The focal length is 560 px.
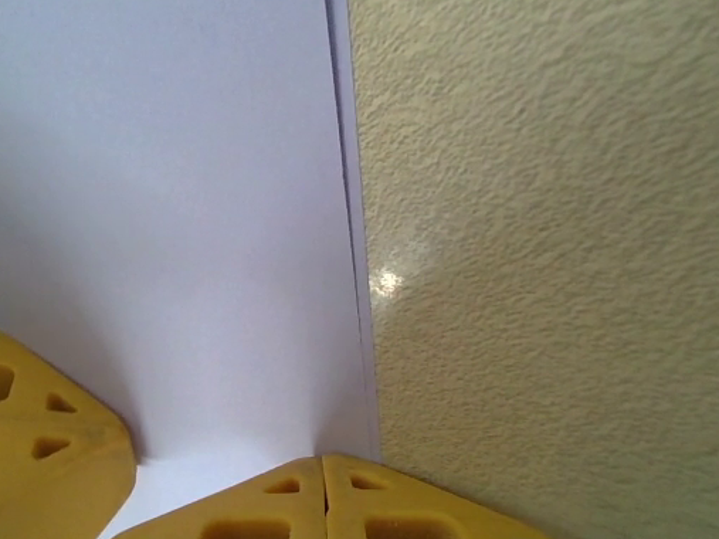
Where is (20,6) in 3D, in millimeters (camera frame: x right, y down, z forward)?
(-47, -37, 75)

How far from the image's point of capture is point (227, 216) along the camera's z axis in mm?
74

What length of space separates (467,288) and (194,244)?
40 mm

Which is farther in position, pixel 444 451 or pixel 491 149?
pixel 444 451

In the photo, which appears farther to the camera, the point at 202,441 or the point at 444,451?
the point at 202,441

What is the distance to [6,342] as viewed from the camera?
0.370 ft

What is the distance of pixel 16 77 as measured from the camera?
0.272 feet

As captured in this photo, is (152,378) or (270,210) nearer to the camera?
(270,210)

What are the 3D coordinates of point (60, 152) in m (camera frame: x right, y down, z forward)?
(-0.047, -0.018, 0.086)

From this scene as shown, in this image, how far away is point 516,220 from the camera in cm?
5.4

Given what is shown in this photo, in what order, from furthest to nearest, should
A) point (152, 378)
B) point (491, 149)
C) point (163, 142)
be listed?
1. point (152, 378)
2. point (163, 142)
3. point (491, 149)

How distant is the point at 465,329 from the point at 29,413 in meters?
0.082

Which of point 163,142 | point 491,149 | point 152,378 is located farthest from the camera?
point 152,378

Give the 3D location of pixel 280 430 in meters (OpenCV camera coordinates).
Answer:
(-0.013, 0.026, 0.091)

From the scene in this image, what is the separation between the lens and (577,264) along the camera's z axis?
0.173ft

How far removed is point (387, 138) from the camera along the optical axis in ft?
0.190

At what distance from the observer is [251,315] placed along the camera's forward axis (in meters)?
0.080

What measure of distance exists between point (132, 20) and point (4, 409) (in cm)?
7.2

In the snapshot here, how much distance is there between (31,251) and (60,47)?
4.5 centimetres

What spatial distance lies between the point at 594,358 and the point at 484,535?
26mm

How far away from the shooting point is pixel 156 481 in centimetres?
12.4

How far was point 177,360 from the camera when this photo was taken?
9.6cm

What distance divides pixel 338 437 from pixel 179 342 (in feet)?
0.104
